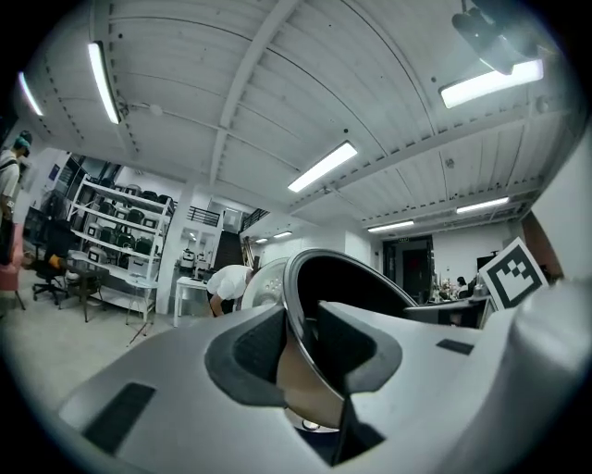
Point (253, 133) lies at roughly 1.61 metres from the camera.
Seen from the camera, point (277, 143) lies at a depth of 1.76 metres.
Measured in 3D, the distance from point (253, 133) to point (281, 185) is 1.27 metres.
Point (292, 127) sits 1.49 metres from the camera.
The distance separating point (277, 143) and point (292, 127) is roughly 0.35 metres.
